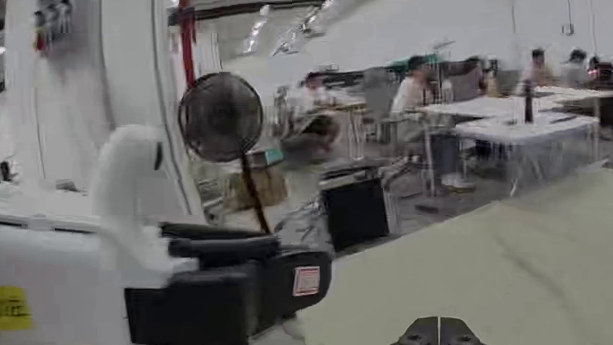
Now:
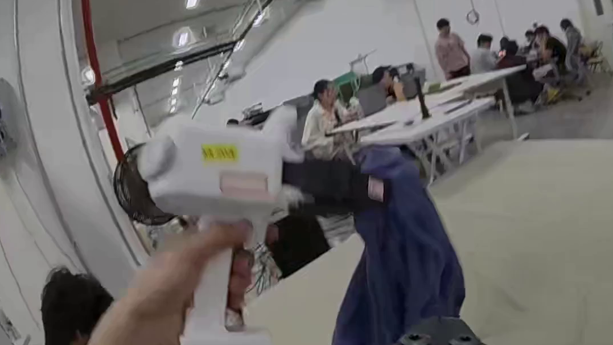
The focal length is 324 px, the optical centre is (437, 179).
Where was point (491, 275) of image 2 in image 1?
[595, 322]
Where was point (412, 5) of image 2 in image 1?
[509, 4]
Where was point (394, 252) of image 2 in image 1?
moved
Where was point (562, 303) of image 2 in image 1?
out of view
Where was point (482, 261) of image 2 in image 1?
[585, 302]
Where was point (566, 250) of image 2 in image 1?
out of view
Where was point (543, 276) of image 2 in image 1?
out of view
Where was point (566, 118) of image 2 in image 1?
out of view
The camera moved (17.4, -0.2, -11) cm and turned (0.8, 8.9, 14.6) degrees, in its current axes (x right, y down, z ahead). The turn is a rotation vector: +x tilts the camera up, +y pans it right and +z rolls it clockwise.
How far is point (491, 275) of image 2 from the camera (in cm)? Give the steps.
Match in image 1: (595, 322)
Lens distortion: too large to triangulate
Depth by eye ≈ 73.8 cm
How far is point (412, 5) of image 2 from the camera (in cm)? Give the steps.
Match in image 1: (509, 4)
Lens distortion: too large to triangulate
Depth by eye ≈ 834.4 cm
